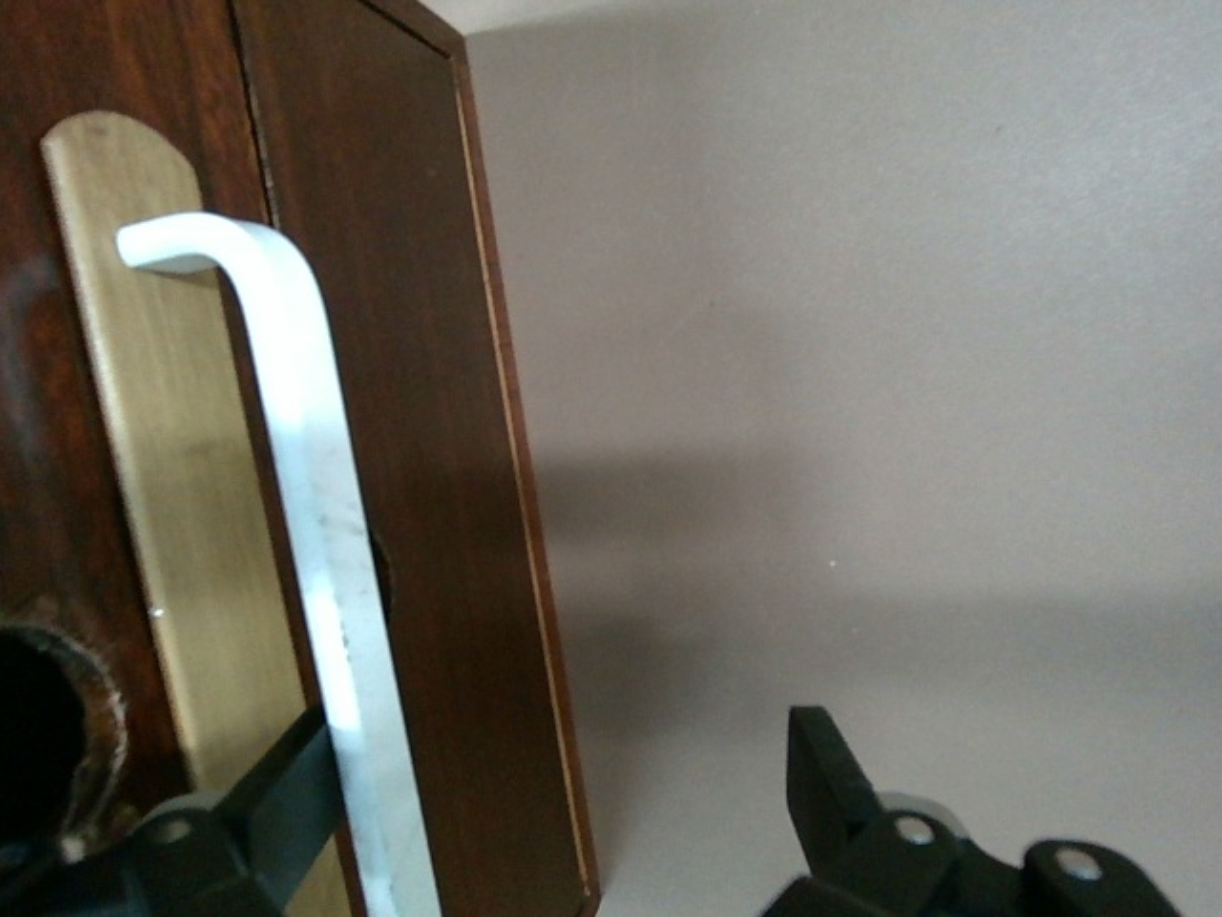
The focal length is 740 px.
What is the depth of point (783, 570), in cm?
26.0
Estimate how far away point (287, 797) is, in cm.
12.2
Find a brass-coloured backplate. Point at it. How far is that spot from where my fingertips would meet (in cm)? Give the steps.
Where the fingertips would meet: at (570, 746), depth ≈ 16.4 cm
Brass-coloured backplate: at (172, 518), depth ≈ 13.7 cm
Forward = object depth - fingertip depth = 13.7 - 16.4 = -2.7 cm
Right of the fingertips ≈ -7.2 cm
Down from the fingertips ≈ -5.3 cm
Distance = √(forward² + right² + down²) = √((-2.7)² + (-7.2)² + (-5.3)²) = 9.3 cm
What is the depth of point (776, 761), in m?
0.273
